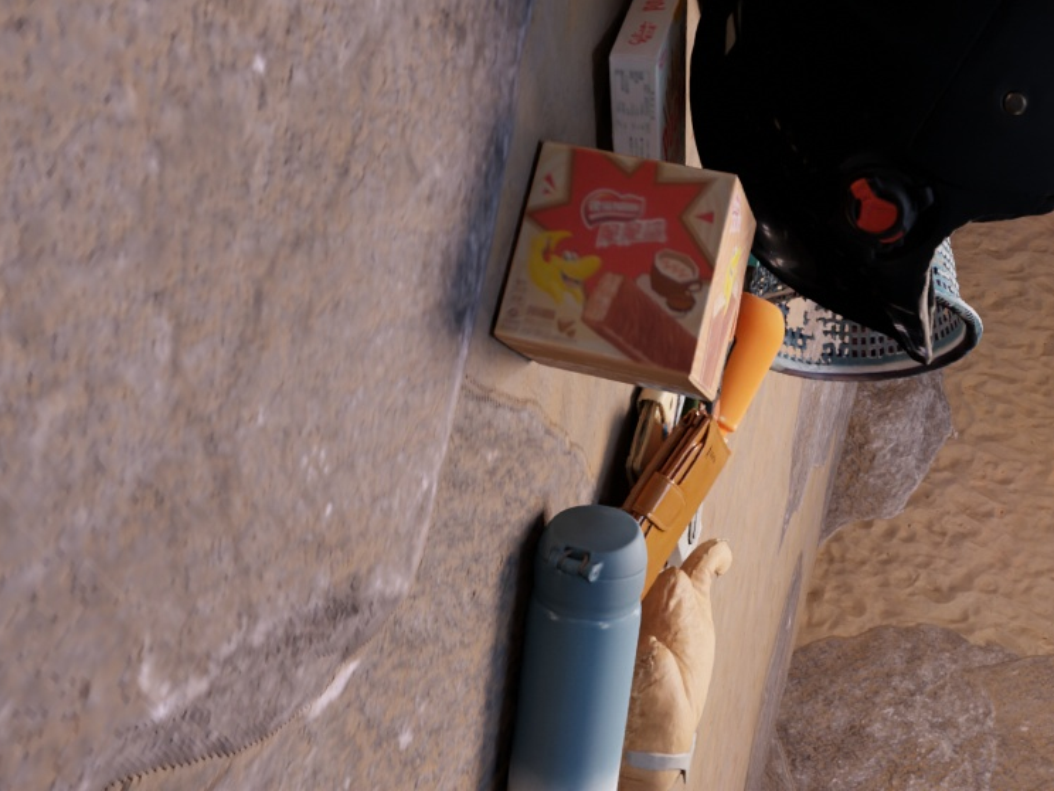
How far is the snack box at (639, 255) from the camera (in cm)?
60.4
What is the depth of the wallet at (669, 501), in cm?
86.9
